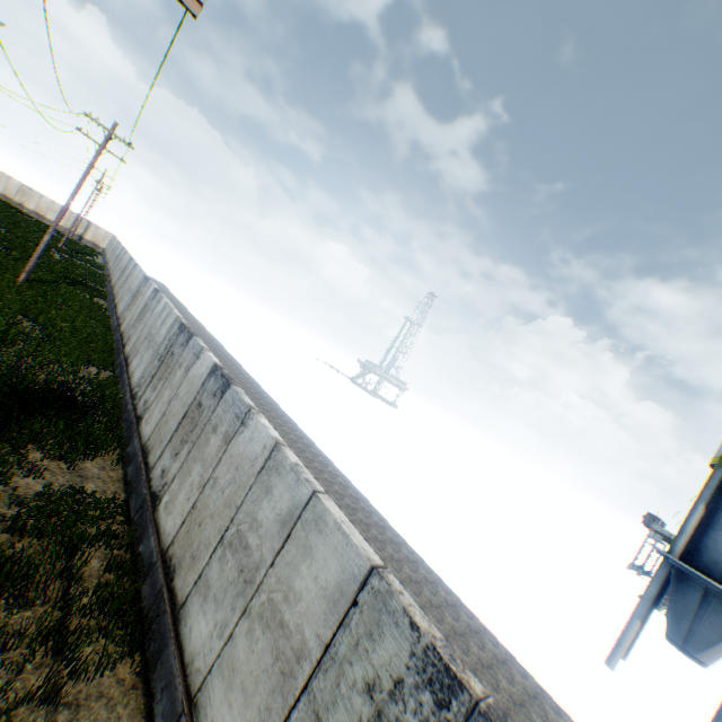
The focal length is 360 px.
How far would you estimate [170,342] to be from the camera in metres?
11.2

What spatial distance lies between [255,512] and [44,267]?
2985 cm

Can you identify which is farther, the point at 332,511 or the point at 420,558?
the point at 420,558

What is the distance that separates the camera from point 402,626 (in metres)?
3.04

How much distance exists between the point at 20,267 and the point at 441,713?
92.7 ft

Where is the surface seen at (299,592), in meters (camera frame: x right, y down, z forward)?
(-0.67, 2.51, 3.91)

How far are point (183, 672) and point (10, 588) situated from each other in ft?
9.23

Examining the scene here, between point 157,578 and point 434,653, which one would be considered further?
point 157,578

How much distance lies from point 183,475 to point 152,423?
3108mm

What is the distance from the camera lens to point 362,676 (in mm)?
3094

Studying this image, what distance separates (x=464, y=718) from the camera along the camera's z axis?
8.23ft

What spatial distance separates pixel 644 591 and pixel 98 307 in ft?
105

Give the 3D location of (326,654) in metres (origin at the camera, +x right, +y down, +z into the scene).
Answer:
(-0.32, 2.77, 3.40)

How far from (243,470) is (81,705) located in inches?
128

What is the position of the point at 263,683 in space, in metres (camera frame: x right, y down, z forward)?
(-1.01, 3.35, 3.75)

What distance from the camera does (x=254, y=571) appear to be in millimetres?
4520

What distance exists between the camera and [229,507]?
5453mm

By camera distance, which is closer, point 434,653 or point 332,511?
point 434,653

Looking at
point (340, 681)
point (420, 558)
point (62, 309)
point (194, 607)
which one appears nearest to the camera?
point (340, 681)

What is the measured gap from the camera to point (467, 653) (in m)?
10.1

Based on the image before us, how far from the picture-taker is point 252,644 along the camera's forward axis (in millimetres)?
4062

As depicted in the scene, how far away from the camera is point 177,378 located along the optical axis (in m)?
9.40

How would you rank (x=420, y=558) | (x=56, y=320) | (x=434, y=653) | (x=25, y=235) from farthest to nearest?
(x=25, y=235)
(x=56, y=320)
(x=420, y=558)
(x=434, y=653)
